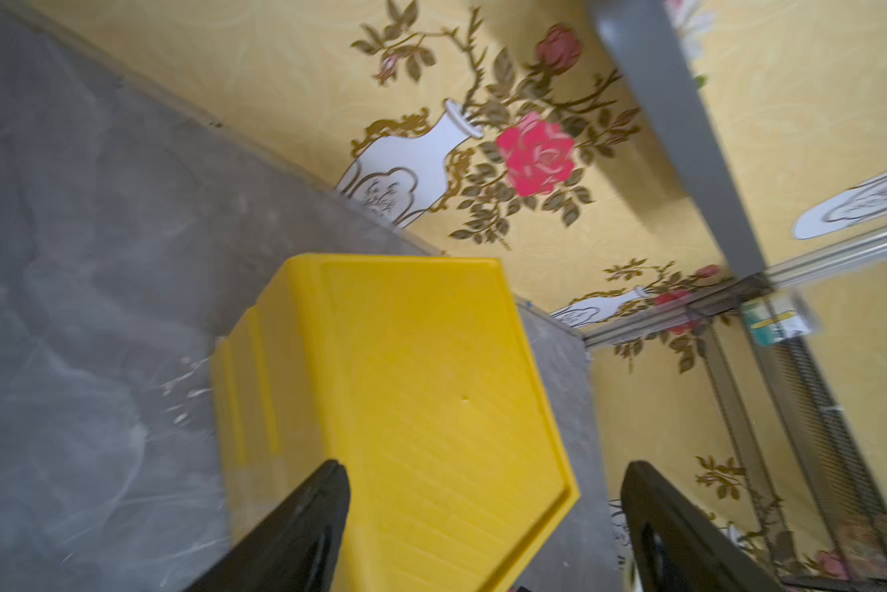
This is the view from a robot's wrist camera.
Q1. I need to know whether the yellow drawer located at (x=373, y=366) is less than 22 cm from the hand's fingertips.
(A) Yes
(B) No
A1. A

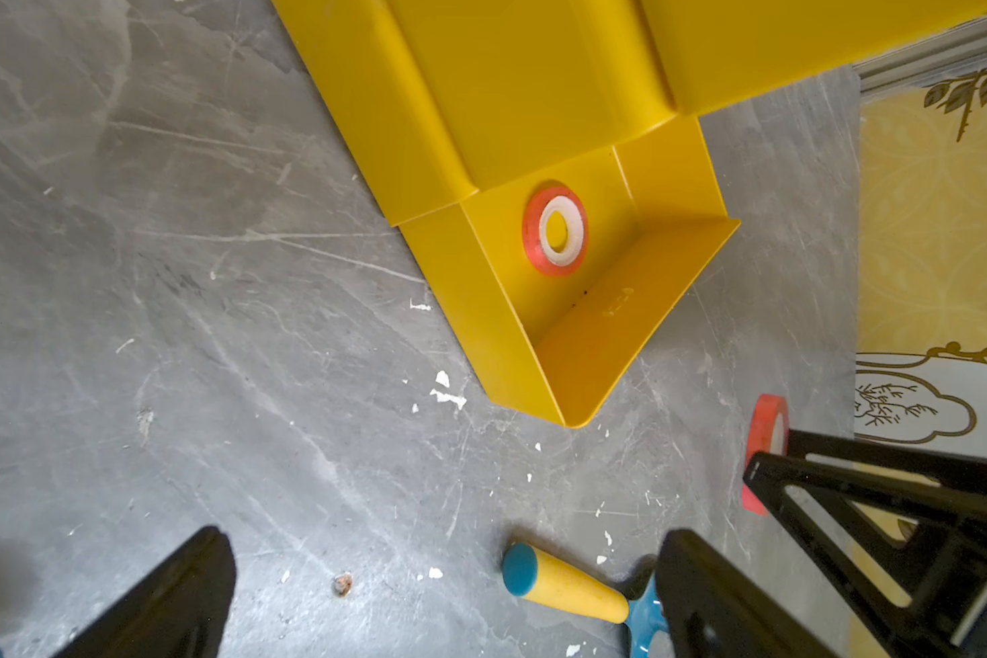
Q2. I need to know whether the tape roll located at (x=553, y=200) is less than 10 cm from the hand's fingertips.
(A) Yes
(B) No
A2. B

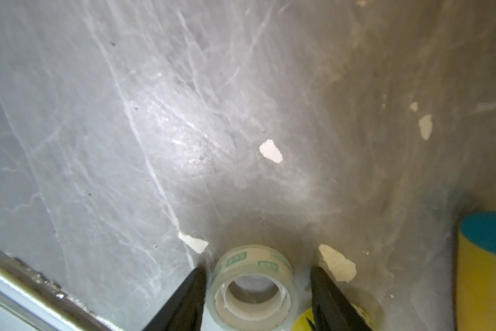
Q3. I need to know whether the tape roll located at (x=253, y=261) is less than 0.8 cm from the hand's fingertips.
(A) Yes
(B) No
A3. B

